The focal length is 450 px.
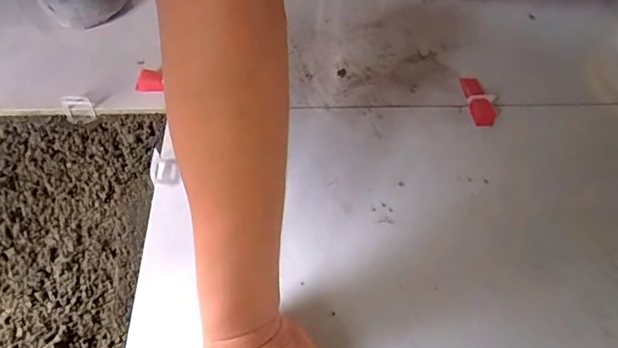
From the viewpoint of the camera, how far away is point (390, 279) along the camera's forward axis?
38.2 centimetres

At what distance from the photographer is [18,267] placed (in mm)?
379

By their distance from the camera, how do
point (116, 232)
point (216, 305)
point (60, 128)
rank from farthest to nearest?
point (60, 128) > point (116, 232) > point (216, 305)

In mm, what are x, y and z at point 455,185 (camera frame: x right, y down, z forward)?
(143, 11, 442)

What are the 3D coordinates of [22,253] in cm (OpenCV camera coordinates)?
(-24.6, 6.8, 38.7)

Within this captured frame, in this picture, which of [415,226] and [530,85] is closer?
[415,226]

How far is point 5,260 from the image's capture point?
0.38 meters

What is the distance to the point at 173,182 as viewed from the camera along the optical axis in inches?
17.03

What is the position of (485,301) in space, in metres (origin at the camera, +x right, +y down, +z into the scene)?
(0.148, 0.107, 0.379)

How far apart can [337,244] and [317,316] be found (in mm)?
68

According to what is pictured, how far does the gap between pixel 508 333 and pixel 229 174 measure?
268 mm

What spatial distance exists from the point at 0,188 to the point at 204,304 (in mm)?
263

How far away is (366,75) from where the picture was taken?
529 mm

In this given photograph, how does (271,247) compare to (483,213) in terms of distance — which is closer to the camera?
(271,247)

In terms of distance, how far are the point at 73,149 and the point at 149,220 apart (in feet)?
0.40

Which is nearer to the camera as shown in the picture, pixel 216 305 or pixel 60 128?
pixel 216 305

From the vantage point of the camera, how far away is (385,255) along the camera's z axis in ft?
1.30

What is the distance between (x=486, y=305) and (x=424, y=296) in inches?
2.07

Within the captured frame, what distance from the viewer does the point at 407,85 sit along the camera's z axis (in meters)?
0.52

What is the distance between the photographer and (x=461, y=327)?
14.44 inches

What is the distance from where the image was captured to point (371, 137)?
47.8cm

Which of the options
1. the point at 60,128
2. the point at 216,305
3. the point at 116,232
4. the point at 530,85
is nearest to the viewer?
the point at 216,305

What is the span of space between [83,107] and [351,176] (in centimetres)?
29.9
